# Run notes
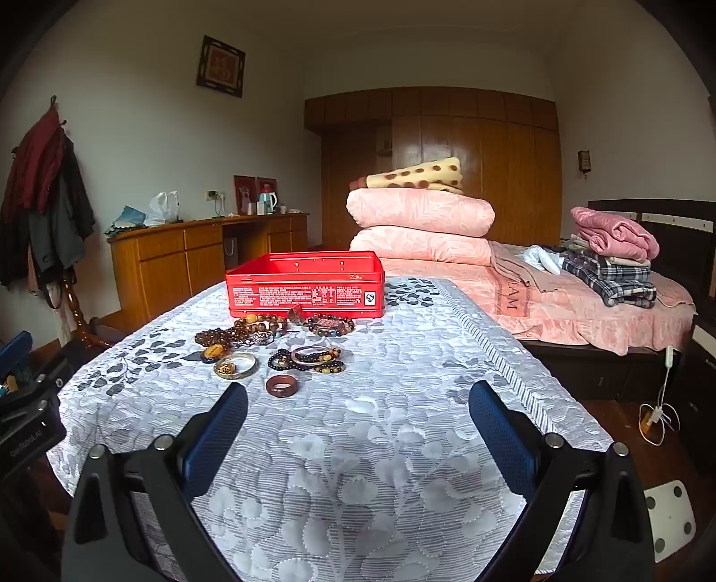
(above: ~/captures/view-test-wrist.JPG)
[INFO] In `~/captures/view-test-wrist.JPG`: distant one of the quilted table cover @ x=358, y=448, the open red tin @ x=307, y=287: The open red tin.
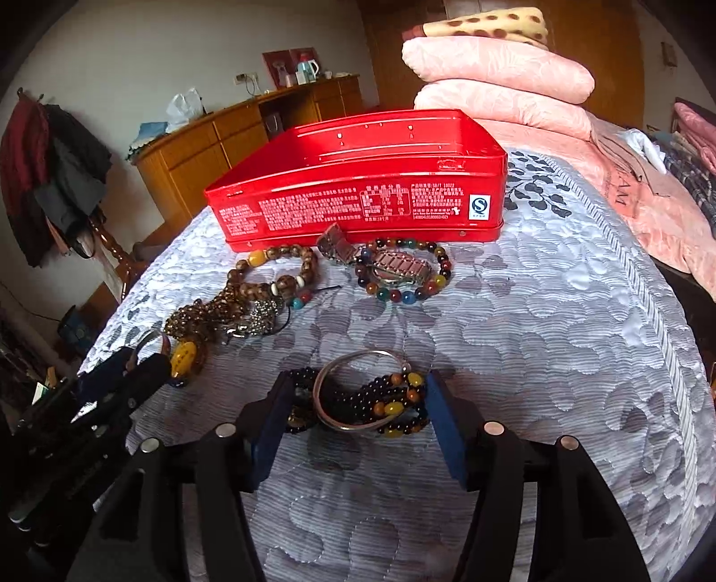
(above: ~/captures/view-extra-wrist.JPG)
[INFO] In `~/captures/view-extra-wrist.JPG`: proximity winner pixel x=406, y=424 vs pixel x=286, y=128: Pixel x=406, y=424.
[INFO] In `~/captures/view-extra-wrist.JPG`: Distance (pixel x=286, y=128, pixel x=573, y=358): 8 ft.
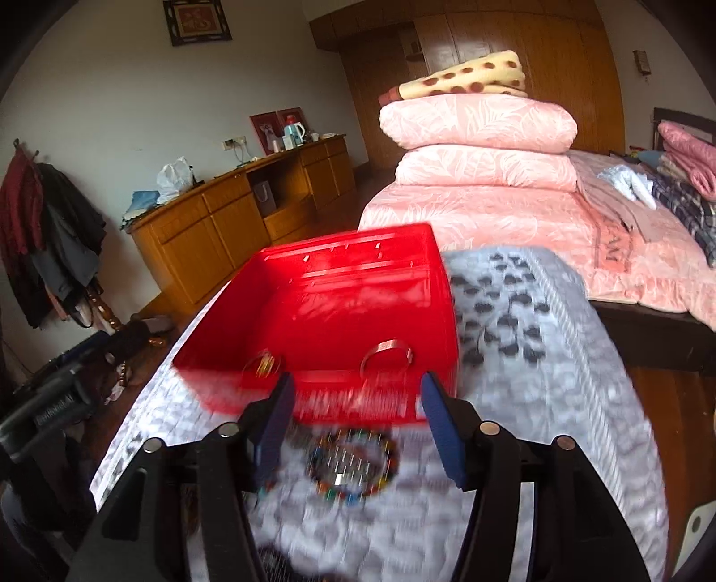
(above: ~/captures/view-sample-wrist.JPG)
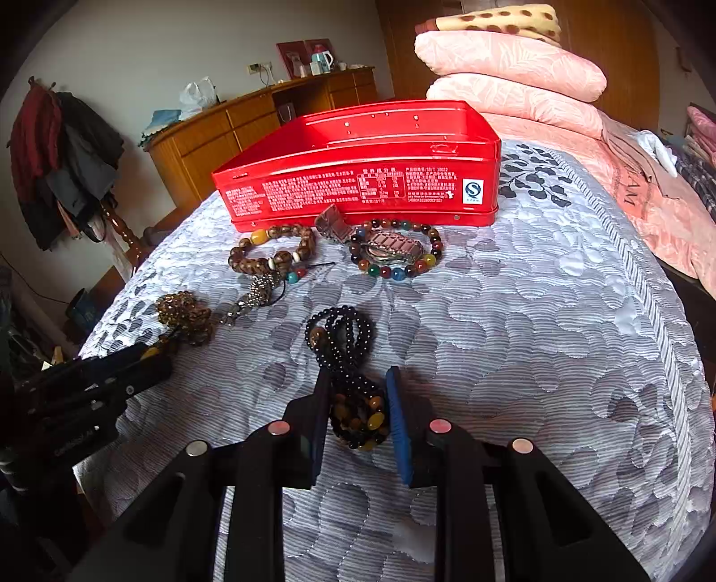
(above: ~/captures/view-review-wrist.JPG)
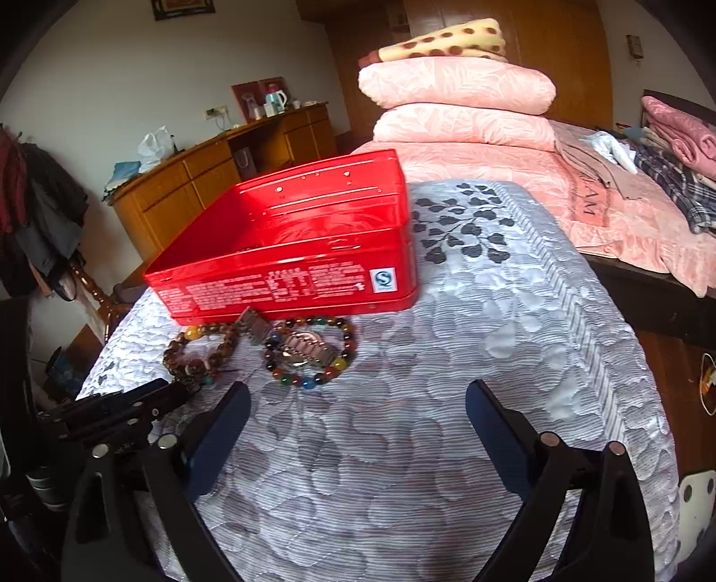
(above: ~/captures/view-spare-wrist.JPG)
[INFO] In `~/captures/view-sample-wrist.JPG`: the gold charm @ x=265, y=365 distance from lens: 1 ft.
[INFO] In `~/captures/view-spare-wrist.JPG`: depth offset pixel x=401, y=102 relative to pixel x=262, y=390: 2 ft.
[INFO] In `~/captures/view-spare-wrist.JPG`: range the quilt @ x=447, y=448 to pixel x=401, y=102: 3 ft.
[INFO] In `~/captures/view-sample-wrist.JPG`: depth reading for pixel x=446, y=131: 2 ft.
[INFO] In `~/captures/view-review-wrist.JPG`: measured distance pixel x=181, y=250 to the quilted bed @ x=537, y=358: 1 ft.
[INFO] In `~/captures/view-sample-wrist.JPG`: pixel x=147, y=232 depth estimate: 4 ft.
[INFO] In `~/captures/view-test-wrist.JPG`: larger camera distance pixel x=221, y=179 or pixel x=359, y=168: Pixel x=359, y=168.
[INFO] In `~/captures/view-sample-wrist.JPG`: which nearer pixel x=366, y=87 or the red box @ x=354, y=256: The red box @ x=354, y=256.
